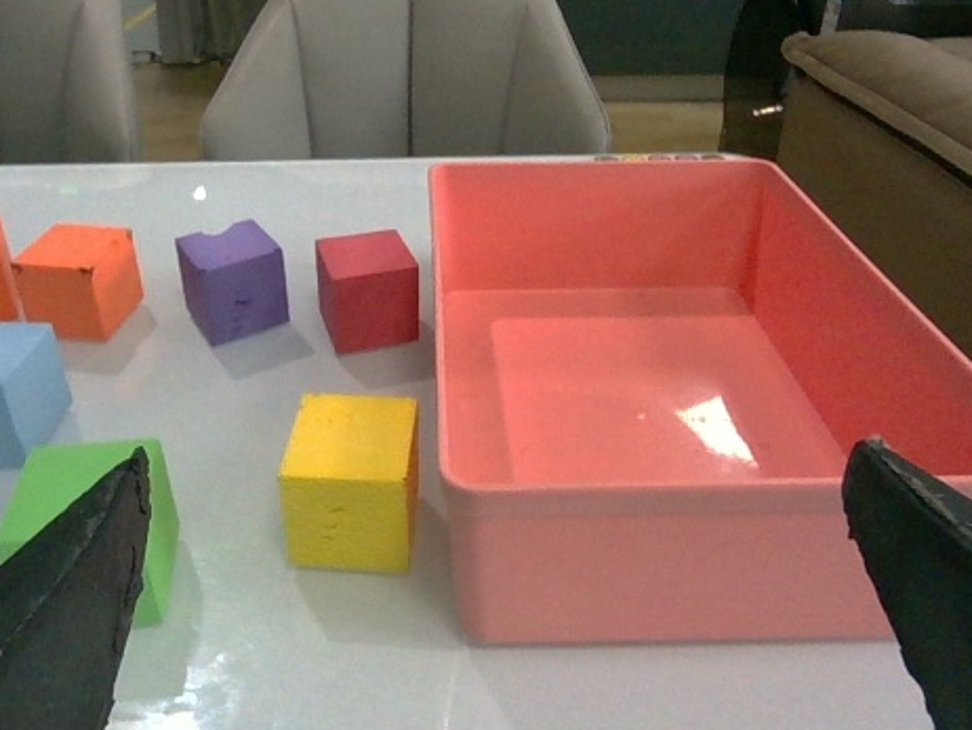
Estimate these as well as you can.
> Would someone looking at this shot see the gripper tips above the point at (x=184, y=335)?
No.
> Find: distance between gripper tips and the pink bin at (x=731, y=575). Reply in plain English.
Distance from the claw tips to the pink bin at (x=731, y=575) is estimated at 29.4 cm.
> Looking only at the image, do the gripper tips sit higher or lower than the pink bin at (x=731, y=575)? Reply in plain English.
In the image, the gripper tips appear higher than the pink bin at (x=731, y=575).
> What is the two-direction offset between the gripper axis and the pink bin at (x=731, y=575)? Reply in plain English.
The in-plane displacement from the gripper axis to the pink bin at (x=731, y=575) amounts to 13.1 cm right and 20.8 cm down.
